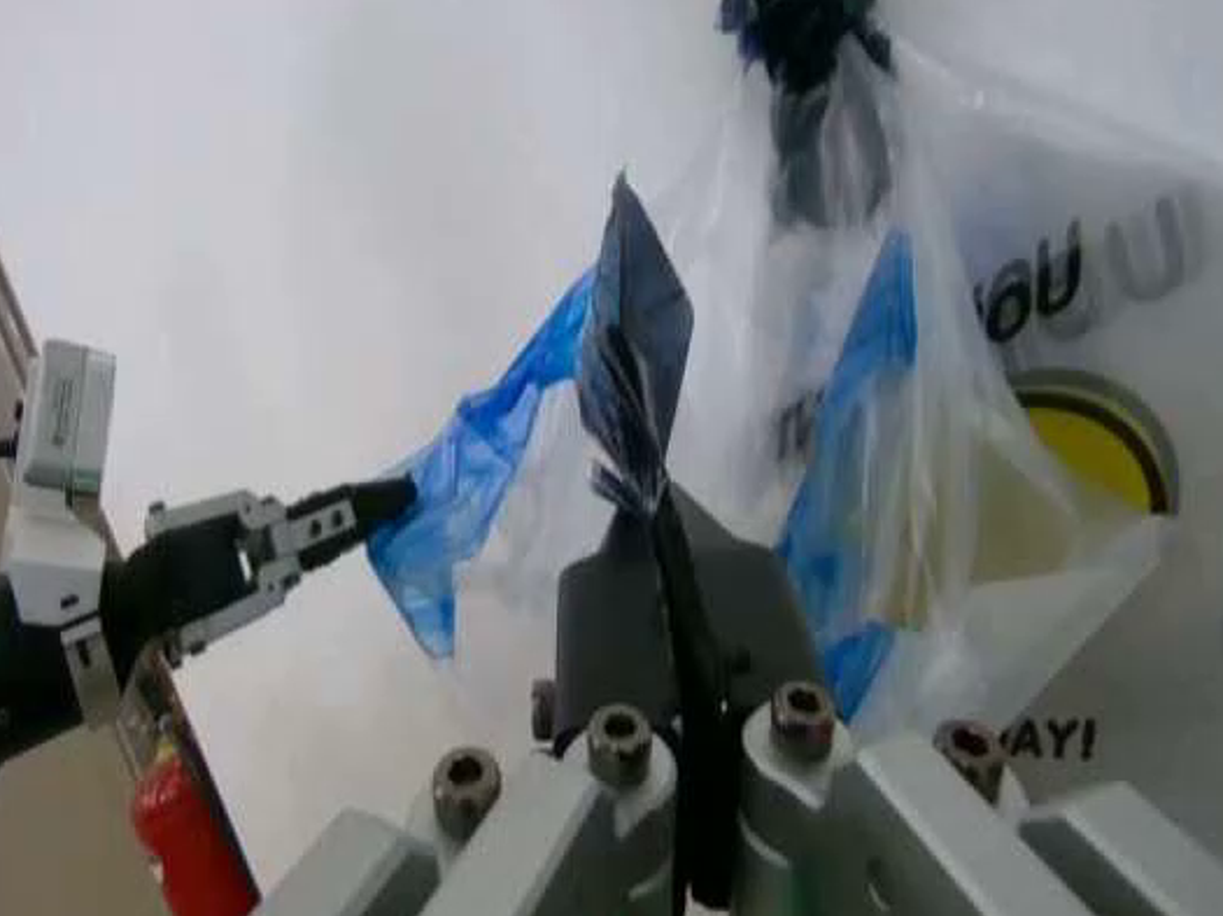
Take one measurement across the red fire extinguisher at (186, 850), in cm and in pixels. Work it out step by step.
Actual size: about 8.8 cm
Endpoints: (155, 864), (223, 834)
Size in the image = sqrt((223 - 155)^2 + (864 - 834)^2) = 74 px
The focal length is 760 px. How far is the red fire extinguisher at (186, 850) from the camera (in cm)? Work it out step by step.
Distance = focal length * actual size / size in the image = 760 * 8.8 / 74 = 90.4 cm
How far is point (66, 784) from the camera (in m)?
1.82
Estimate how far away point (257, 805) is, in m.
0.80
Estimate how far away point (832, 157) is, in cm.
36.0
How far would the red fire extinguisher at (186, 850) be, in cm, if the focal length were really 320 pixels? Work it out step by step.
Distance = focal length * actual size / size in the image = 320 * 8.8 / 74 = 38.1 cm
